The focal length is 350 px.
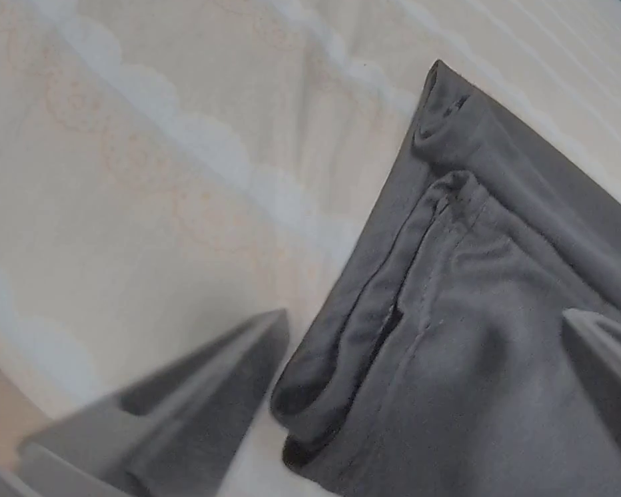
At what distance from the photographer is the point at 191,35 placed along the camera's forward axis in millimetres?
119

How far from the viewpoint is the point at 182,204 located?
0.108 m

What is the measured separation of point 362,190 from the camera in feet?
0.419

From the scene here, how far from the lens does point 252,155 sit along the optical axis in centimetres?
11.8

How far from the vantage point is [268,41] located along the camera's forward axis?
13.0 cm

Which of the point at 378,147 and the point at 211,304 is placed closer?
the point at 211,304

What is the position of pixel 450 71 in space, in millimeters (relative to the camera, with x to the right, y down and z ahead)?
(69, -91, 152)

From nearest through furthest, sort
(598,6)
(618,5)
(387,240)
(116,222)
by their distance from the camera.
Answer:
(116,222), (387,240), (598,6), (618,5)

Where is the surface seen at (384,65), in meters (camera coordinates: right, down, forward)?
(0.032, -0.087, 0.149)

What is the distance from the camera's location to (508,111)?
164mm

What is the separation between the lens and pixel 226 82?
0.394 ft

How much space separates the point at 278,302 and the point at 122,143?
0.223ft

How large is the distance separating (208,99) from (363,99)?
2.54 inches

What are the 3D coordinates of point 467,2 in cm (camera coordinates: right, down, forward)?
(10.8, -18.0, 19.3)

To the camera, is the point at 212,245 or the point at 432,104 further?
the point at 432,104

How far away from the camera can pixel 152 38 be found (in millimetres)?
113

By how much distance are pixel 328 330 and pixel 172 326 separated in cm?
4.4

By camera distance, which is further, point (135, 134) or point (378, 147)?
point (378, 147)

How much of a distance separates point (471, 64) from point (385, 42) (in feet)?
0.206

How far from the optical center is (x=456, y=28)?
7.00 inches

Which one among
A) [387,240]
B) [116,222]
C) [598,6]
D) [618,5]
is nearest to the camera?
[116,222]

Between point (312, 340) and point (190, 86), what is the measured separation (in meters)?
0.093

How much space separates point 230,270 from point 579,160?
22.5cm
